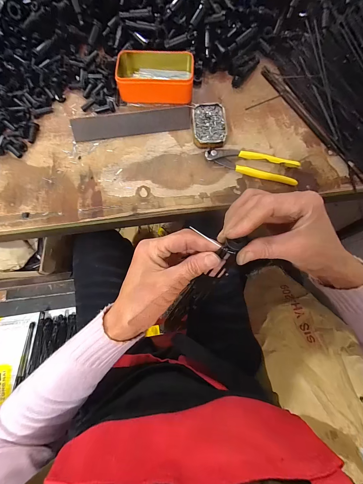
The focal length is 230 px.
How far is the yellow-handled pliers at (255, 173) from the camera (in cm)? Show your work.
Edges: (207, 160), (296, 180)
Actual size across the view ≈ 16.6 cm
Apparent size = √((296 - 207)² + (180 - 160)²) = 91 px
Distance = focal length × actual size / apparent size = 230 × 16.6 / 91 = 42.0 cm
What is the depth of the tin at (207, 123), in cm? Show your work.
Edges: (209, 103), (209, 148)
Actual size across the view ≈ 8.4 cm
Apparent size = 148 - 103 = 45 px
Distance = focal length × actual size / apparent size = 230 × 8.4 / 45 = 42.9 cm
